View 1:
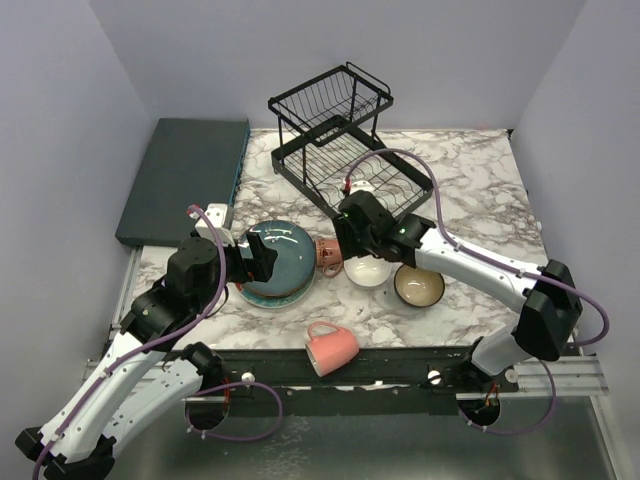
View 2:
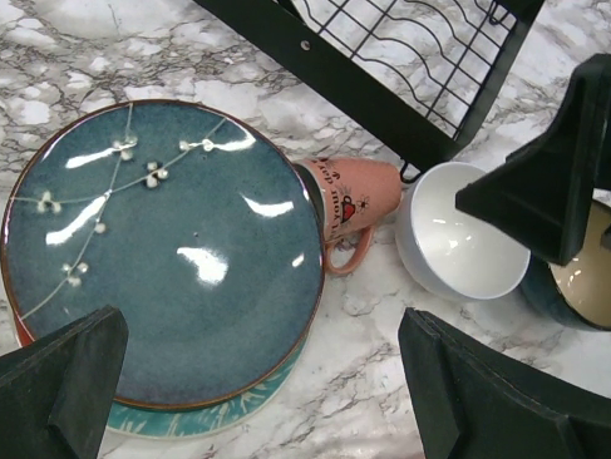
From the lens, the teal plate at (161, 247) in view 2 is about 13.3 inches away.
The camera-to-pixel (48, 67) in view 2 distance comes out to 15.4 inches.
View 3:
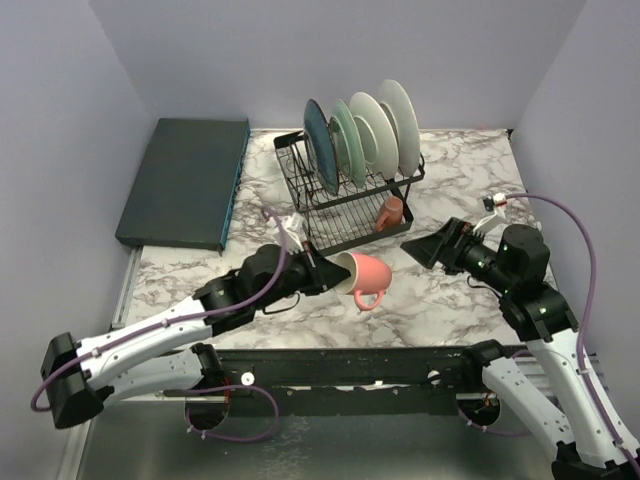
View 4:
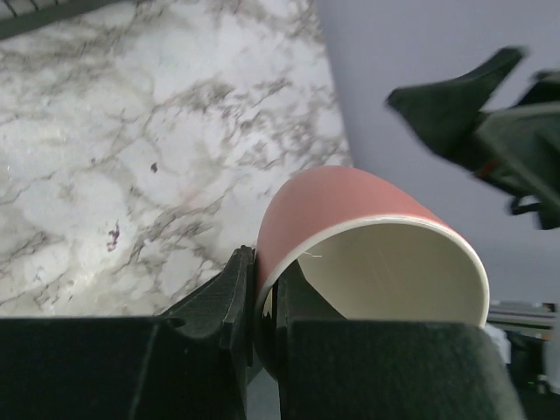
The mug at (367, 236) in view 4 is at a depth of 7.6 inches.
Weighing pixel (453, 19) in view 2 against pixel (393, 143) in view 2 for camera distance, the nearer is pixel (393, 143) in view 2.
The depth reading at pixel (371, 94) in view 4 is 26.7 inches.
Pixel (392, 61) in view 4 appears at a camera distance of 25.0 inches.
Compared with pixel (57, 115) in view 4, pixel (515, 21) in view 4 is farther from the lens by 9.3 inches.
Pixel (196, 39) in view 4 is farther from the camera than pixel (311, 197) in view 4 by 10.8 inches.
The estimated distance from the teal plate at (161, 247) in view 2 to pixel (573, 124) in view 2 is 10.0 inches.
